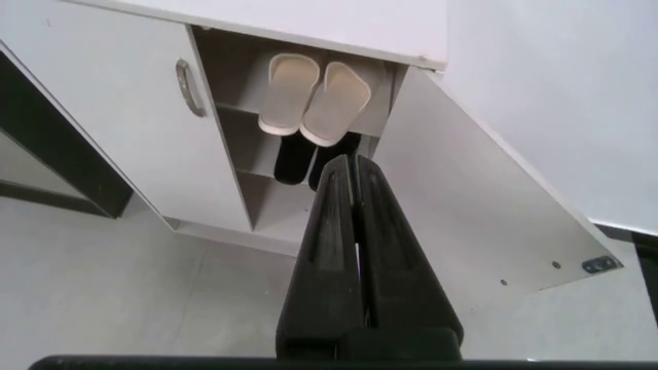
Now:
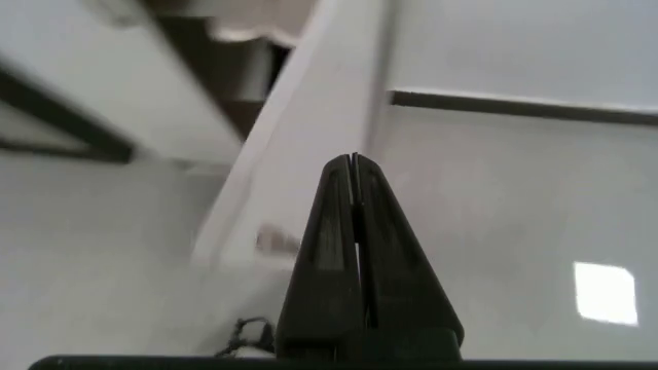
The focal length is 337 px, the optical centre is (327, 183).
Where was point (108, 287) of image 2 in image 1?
[77, 340]
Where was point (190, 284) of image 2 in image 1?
[166, 343]
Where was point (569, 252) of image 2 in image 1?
[522, 338]
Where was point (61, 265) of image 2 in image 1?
[30, 313]
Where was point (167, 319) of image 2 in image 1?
out of view
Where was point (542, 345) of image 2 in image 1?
out of view
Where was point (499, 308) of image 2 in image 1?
out of view
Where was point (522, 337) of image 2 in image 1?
out of view
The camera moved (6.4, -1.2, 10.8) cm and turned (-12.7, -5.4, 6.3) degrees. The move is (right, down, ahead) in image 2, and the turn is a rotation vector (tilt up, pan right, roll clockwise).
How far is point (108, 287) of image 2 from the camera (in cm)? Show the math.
Same point in image 1: (77, 340)
Lens distortion: small
Corrected for the turn = (77, 340) rotated by (12.7, 5.4, -6.3) degrees = (152, 271)
Disparity in x = 152 - 108 = 44 px
Pixels from centre = 152 - 327 = -175 px
Depth = (focal length × move right - pixels from centre × move ahead) / disparity = (337 × 6.4 - (-175) × 10.8) / 44 = (2156.8 - (-1890)) / 44 = 4046.8 / 44 = 92.0 cm
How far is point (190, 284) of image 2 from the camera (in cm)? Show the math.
Same point in image 1: (166, 343)
Lens distortion: small
Corrected for the turn = (166, 343) rotated by (12.7, 5.4, -6.3) degrees = (226, 268)
Disparity in x = 226 - 190 = 36 px
Pixels from centre = 226 - 327 = -101 px
Depth = (focal length × move right - pixels from centre × move ahead) / disparity = (337 × 6.4 - (-101) × 10.8) / 36 = (2156.8 - (-1090.8)) / 36 = 3247.6 / 36 = 90.2 cm
